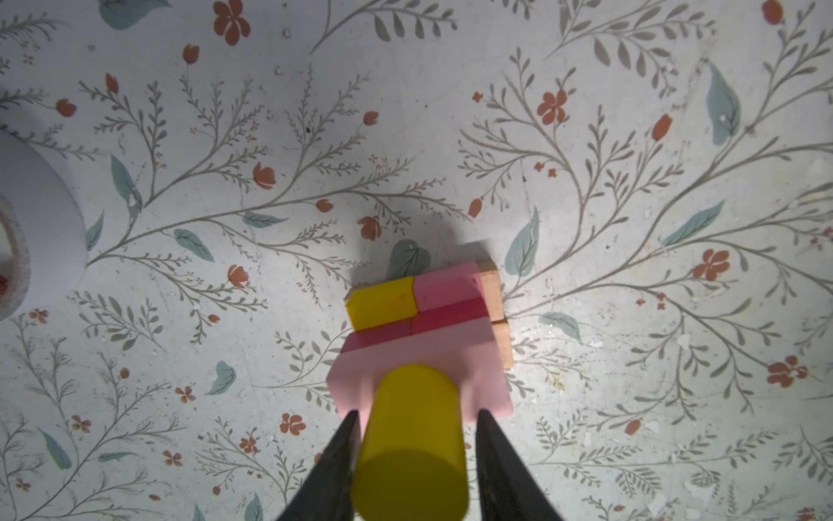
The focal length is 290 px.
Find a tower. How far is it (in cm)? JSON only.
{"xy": [443, 291], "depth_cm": 12.2}
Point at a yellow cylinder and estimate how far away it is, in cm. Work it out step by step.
Position in the image: (413, 433)
Edges: (362, 443), (464, 443)
Size in pixels = 464 - 362 = 102 px
True size ≈ 2.6 cm
Depth = focal length × true size / size in pixels = 290 × 2.6 / 102 = 7.4 cm
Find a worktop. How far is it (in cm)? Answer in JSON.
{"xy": [181, 135], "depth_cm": 13.9}
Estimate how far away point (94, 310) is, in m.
0.169
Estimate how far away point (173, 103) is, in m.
0.136
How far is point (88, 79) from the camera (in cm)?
13.5
